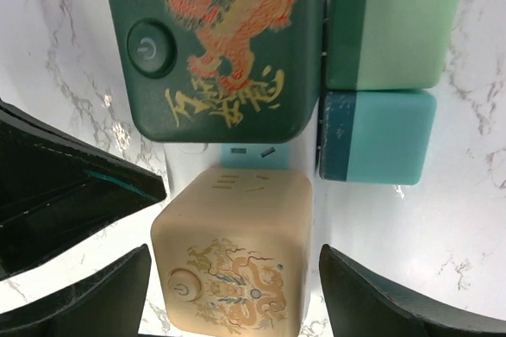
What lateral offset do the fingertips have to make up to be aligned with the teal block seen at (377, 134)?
6.3 cm right.
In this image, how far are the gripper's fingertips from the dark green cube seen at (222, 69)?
8.2 cm.
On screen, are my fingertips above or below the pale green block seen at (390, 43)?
Below.
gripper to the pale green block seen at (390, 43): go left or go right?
Right.
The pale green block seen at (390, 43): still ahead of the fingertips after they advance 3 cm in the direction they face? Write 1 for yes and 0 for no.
1
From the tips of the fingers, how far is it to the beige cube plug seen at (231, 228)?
3.2 cm.
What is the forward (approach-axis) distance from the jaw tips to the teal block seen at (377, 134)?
3.8 cm.
